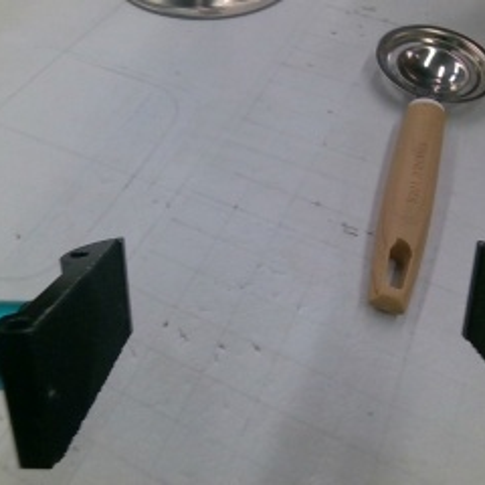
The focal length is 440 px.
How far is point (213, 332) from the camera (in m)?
0.182
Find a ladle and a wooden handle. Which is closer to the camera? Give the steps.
Ladle: pixel (435, 63), depth: about 27.1 cm
Wooden handle: pixel (413, 172), depth: about 20.8 cm
Depths: 20.8 < 27.1
Answer: wooden handle
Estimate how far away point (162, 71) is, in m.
0.275
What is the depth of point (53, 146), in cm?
23.7
